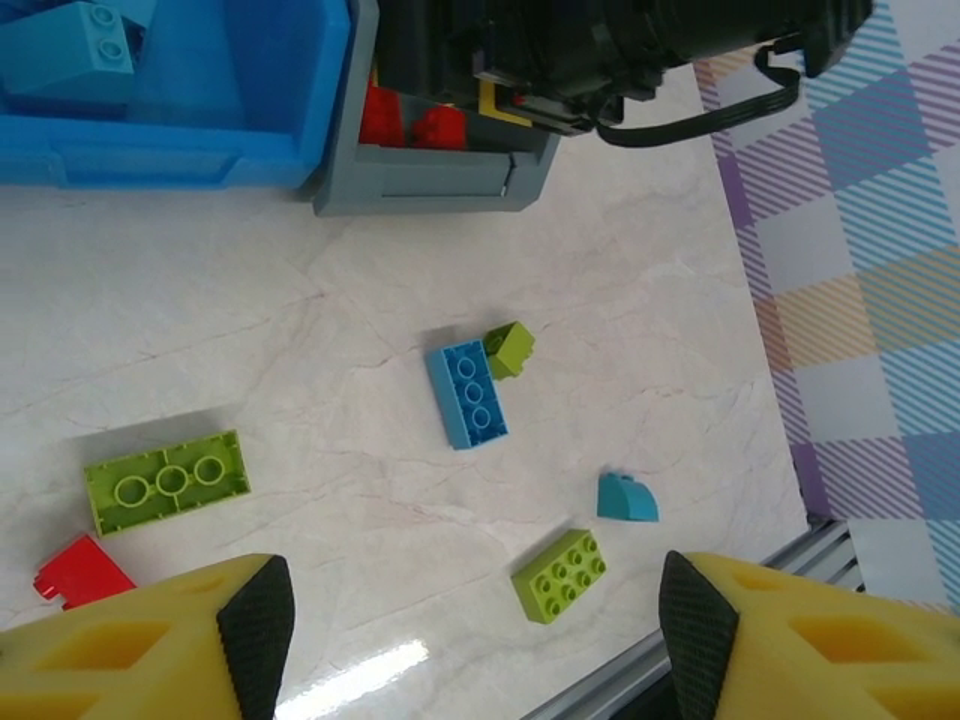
If this were one lens of a stereo pair, which would show the larger disparity between left and right images: the light blue brick at (65, 56) or the lime green brick at (561, 573)?
1: the lime green brick
2: the light blue brick

2

Which side edge, right or left, could the light blue brick at (65, 56) reach with the shorter sideways trip?
1: left
2: right

1

Judging sizes from this photo as if everything were the same distance away, would you overestimate or underestimate the size of the lime green brick at (561, 573) relative to the light blue brick at (65, 56)?
1: underestimate
2: overestimate

1

If the photo were cut along a vertical line running between the light blue brick at (65, 56) and the lime green brick at (561, 573), which piece would hold the lime green brick at (561, 573), the right or left one?
1: right
2: left

1

